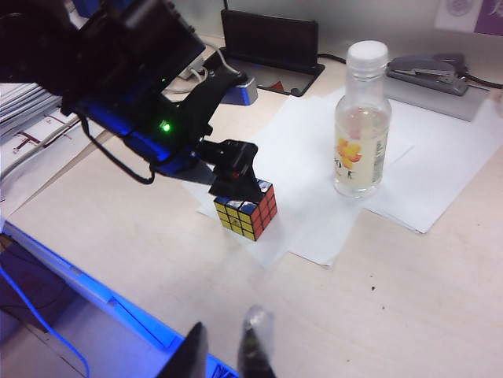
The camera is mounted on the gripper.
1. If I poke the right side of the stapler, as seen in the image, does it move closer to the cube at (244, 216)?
yes
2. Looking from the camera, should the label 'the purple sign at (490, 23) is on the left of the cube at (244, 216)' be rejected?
yes
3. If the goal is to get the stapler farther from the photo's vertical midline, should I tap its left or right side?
left
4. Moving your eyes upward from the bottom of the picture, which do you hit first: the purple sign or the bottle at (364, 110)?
the bottle
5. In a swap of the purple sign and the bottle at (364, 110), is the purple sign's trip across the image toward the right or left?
left
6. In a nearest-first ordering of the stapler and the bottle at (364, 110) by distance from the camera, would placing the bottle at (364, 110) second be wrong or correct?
wrong
